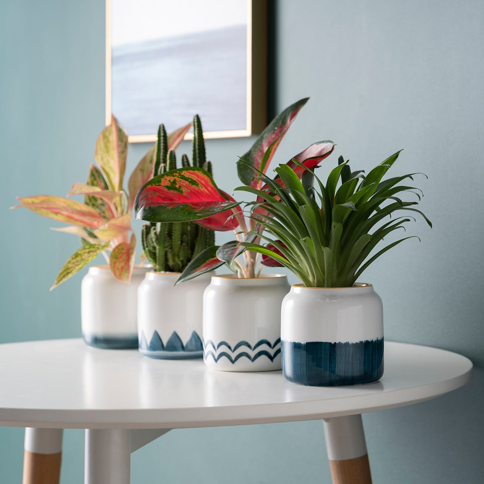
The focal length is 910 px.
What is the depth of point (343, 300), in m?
1.17
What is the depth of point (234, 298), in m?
1.27
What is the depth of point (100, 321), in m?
1.48
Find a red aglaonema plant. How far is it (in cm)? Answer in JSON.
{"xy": [221, 205], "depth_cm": 127.7}
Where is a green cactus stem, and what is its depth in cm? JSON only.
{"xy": [176, 235], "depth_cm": 141.2}
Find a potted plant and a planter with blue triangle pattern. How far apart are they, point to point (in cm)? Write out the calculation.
Potted plant: at (247, 284), depth: about 127.8 cm
Planter with blue triangle pattern: at (171, 315), depth: about 136.7 cm
Difference across the image: about 12.4 cm
Depth difference = 136.7 - 127.8 = 8.9 cm
Total distance = sqrt(difference across the image^2 + depth difference^2) = sqrt(12.4^2 + 8.9^2) = 15.3 cm
